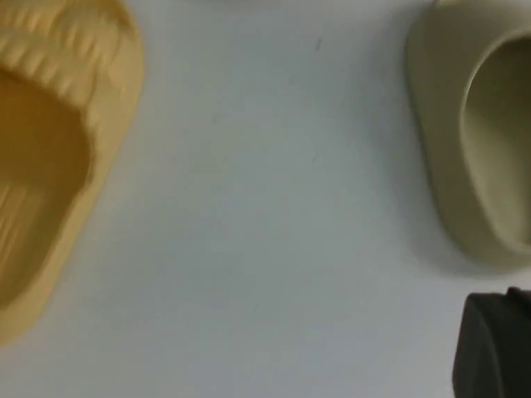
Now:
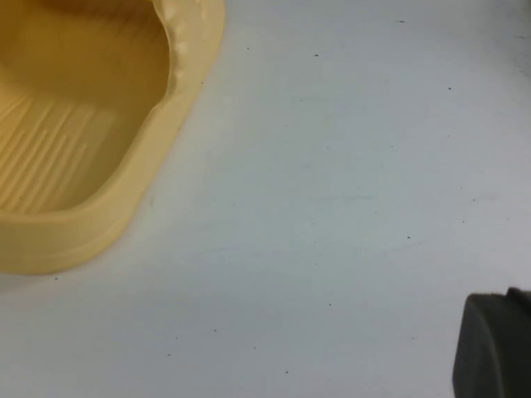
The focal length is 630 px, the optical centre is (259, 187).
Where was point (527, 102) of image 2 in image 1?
[373, 172]
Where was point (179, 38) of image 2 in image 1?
[99, 139]
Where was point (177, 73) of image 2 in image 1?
[95, 168]
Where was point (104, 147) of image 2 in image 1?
[37, 224]
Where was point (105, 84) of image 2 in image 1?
[39, 160]
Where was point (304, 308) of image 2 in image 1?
[177, 355]
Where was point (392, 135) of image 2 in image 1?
[263, 203]
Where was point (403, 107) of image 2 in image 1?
[276, 176]
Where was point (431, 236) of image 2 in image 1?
[276, 295]
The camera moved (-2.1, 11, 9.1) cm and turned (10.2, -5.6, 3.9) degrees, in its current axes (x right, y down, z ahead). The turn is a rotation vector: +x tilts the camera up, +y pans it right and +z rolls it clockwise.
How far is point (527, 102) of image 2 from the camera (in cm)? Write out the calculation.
Match in image 1: (373, 172)
Lens distortion: small
Without the rotation = (373, 172) rotated by (-10.2, 5.6, -3.9) degrees = (442, 276)
Parallax in y = 276 - 102 = 174 px
Pixels from centre = 276 - 187 = 89 px
Depth = (focal length · move down - pixels from centre · move ahead) / parallax = (630 · 11 - 89 · 9.1) / 174 = (6930 - 809.9) / 174 = 6120.1 / 174 = 35.2 cm
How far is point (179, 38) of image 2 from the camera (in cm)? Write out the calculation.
Match in image 1: (99, 139)
Lens distortion: small
Without the rotation = (99, 139) rotated by (-10.2, 5.6, -3.9) degrees = (164, 260)
Parallax in y = 260 - 38 = 222 px
Pixels from centre = 260 - 187 = 73 px
Depth = (focal length · move down - pixels from centre · move ahead) / parallax = (630 · 11 - 73 · 9.1) / 222 = (6930 - 664.3) / 222 = 6265.7 / 222 = 28.2 cm
